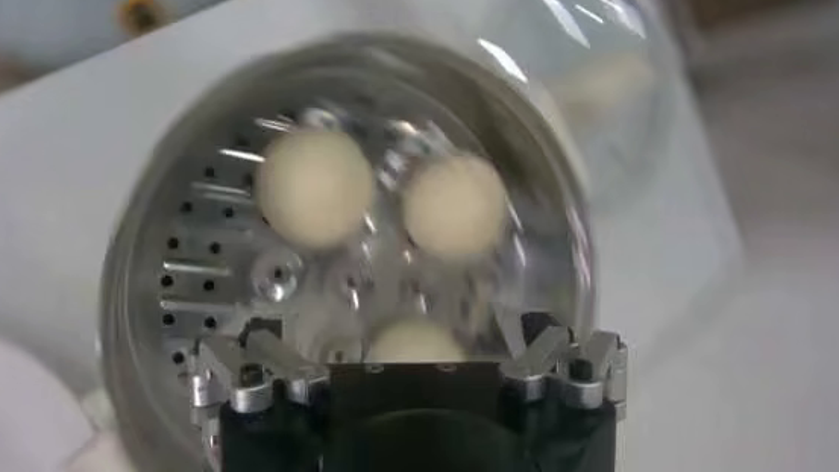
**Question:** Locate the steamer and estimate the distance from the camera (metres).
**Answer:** (135,242), 0.280 m

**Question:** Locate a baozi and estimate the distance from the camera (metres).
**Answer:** (316,184), 0.292 m

